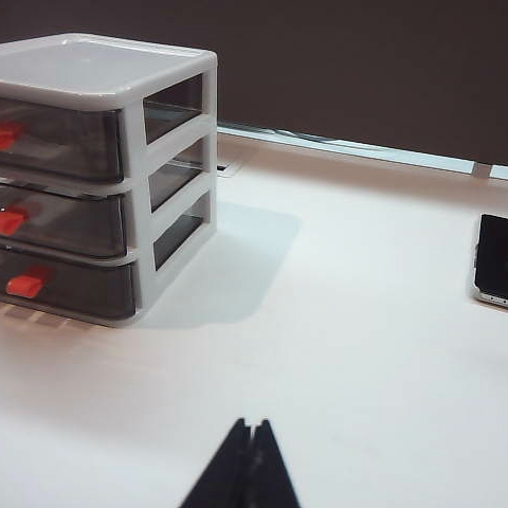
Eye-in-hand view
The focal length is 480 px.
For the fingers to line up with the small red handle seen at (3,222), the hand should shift 16.7 centimetres to the left.
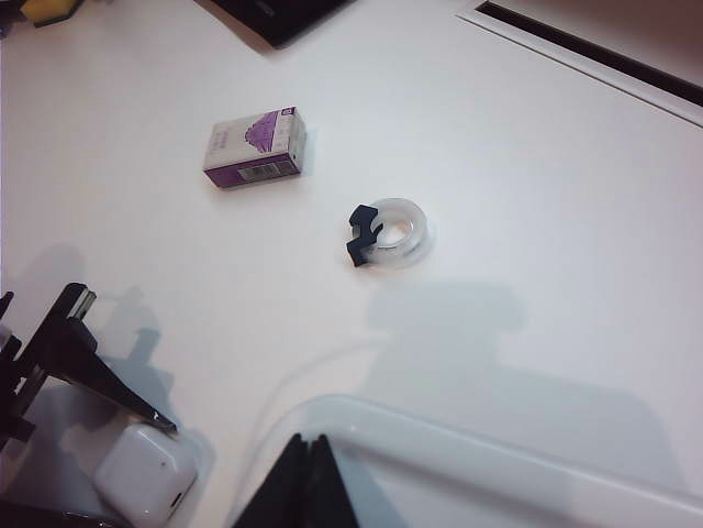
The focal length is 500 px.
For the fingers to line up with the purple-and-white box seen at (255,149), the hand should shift 7.8 centimetres to the left.
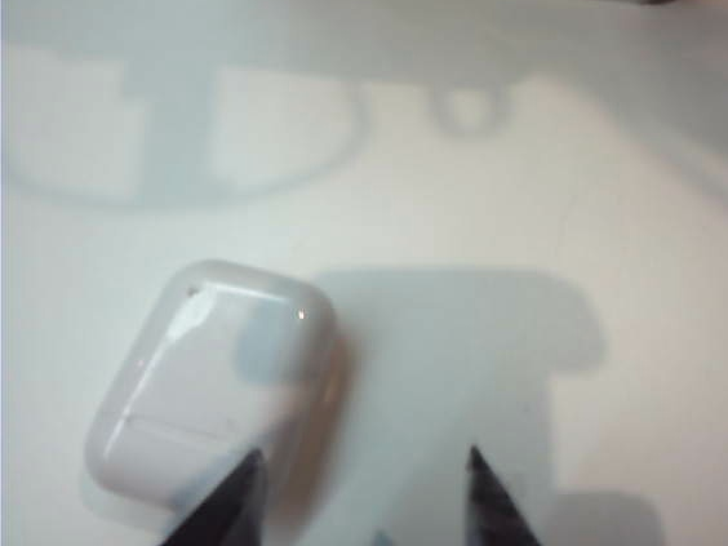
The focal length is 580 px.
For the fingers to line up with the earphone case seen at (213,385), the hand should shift 3.5 centimetres to the left.
